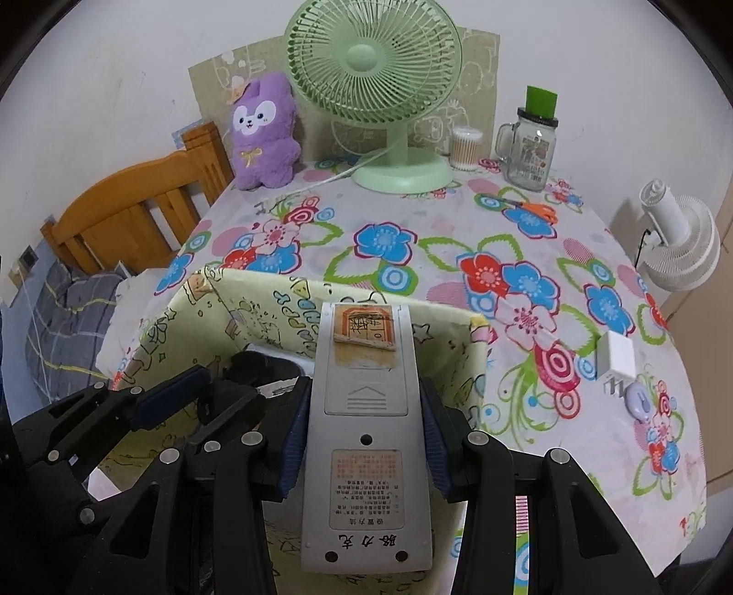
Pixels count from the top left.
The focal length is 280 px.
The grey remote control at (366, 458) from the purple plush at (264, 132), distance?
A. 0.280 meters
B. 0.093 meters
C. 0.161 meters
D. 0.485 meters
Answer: D
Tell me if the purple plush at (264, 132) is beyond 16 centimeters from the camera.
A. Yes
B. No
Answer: A
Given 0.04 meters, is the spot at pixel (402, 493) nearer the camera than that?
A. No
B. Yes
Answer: A
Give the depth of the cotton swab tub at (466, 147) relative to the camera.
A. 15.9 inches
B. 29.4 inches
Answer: A
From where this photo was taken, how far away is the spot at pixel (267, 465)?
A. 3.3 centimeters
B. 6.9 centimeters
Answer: B
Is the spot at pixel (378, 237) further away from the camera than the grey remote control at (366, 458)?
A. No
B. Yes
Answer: B
